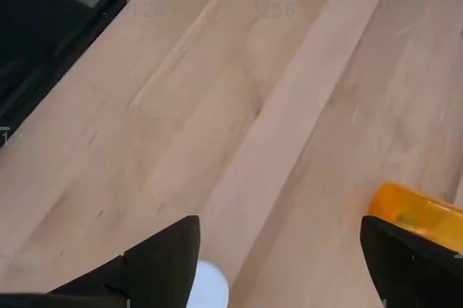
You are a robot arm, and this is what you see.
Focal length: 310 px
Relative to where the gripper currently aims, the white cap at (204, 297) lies 4 centimetres to the left and 5 centimetres down.
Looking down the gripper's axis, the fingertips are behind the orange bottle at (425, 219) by 10 centimetres.
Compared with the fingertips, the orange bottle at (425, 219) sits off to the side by 11 centimetres to the right.
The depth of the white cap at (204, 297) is 15 centimetres.
